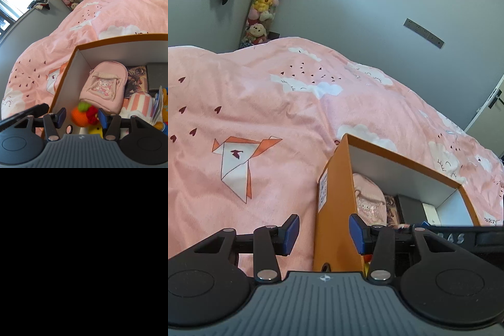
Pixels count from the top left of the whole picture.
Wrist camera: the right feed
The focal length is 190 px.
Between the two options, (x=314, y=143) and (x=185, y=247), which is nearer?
(x=185, y=247)

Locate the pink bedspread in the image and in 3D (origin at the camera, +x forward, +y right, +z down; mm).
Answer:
[221,116], at (282, -198, -90)

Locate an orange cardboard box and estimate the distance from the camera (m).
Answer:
(337, 206), 0.212 m

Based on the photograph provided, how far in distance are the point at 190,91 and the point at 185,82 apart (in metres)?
0.022

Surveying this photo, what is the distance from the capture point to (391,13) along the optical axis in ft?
4.281

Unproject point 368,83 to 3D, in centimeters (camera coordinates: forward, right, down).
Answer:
(77.0, 14.3, -36.7)

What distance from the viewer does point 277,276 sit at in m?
0.058

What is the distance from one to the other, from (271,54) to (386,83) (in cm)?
59.0

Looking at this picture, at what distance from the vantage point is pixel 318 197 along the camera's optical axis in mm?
294

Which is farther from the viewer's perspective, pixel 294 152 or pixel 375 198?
pixel 294 152

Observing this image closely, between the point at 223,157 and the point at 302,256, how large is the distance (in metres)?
0.180

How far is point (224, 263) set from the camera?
0.058 m

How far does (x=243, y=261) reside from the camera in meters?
0.181

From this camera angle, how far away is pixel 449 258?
0.207ft

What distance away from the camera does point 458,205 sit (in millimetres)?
356

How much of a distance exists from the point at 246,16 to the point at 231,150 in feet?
6.305

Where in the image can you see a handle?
[497,98]

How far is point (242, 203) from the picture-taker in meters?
0.228

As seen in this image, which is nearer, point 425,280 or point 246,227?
point 425,280

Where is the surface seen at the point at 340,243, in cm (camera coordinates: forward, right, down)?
(17.7, 0.6, 7.3)
